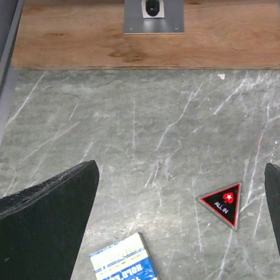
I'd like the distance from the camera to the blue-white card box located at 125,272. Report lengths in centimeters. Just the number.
36
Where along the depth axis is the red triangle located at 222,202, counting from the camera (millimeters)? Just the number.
385
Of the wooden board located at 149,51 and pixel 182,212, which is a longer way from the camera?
wooden board located at 149,51
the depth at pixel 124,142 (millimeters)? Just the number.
439
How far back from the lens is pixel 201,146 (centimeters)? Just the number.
42
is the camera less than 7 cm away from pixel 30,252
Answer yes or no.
no
